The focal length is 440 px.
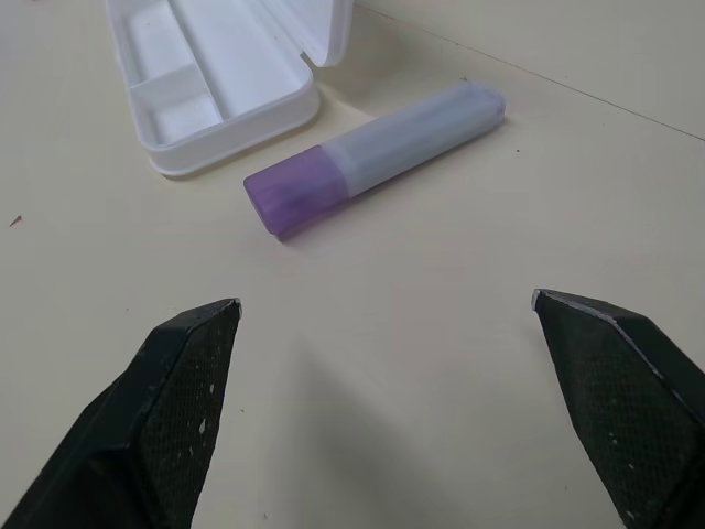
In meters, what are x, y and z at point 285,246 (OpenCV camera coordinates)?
(-0.026, -0.008, 0.176)

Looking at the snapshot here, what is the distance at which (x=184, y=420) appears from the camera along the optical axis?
0.069 metres

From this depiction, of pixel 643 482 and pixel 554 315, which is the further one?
pixel 554 315

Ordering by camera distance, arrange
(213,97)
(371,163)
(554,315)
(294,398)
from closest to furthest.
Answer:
(554,315)
(294,398)
(371,163)
(213,97)

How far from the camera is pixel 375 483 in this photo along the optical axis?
11.5cm

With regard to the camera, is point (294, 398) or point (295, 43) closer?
point (294, 398)

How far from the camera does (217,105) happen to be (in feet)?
0.767

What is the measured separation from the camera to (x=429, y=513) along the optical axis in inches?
4.17

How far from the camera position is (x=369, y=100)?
222mm

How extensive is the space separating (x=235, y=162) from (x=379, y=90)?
84 millimetres

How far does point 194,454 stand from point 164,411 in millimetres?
14

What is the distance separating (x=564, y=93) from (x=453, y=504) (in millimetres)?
196

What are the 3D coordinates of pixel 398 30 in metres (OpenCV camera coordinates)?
(0.029, -0.142, 0.257)

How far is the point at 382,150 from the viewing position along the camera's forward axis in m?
0.178

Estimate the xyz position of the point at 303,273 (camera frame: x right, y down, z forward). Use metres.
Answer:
(-0.018, 0.003, 0.167)

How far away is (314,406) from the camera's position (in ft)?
0.429

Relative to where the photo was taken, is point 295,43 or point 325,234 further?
point 295,43

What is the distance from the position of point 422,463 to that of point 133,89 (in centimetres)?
23.1

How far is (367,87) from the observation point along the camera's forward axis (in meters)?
0.228

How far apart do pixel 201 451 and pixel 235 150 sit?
16.5 cm

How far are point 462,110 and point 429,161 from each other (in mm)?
26

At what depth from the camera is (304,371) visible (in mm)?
139

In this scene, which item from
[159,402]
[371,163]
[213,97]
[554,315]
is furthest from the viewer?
[213,97]
